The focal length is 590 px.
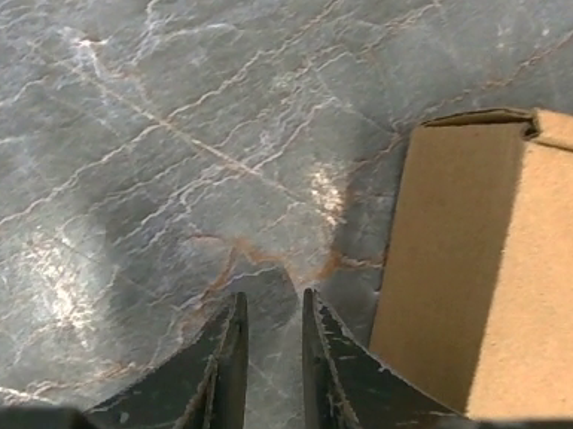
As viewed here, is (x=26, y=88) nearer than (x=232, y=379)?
No

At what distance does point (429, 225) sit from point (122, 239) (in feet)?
0.251

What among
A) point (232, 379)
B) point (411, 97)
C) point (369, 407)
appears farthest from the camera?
point (411, 97)

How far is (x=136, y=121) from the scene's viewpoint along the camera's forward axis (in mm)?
146

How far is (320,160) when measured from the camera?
157mm

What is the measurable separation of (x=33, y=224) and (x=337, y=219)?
78mm

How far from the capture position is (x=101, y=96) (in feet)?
0.472

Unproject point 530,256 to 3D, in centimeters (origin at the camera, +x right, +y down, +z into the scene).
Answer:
(4.8, 0.8, 11.4)

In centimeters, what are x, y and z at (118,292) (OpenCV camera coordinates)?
(-4.3, 2.0, 14.9)

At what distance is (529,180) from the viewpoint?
112 millimetres

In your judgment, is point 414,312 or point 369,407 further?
point 414,312

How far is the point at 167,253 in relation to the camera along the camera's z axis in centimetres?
15.1

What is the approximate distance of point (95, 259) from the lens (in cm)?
14.7

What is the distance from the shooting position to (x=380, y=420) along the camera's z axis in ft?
0.237

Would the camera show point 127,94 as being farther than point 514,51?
No

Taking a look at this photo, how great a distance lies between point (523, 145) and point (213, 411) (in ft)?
0.247

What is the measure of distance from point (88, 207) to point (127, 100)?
0.093 feet

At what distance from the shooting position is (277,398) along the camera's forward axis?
162 millimetres

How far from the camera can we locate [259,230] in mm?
156

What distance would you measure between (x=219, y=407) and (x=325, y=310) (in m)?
0.046

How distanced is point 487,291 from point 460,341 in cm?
1.3

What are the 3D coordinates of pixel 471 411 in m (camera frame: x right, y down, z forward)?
(0.037, 0.039, 0.115)

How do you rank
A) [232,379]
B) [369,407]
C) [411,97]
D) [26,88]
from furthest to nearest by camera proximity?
[411,97] → [26,88] → [232,379] → [369,407]
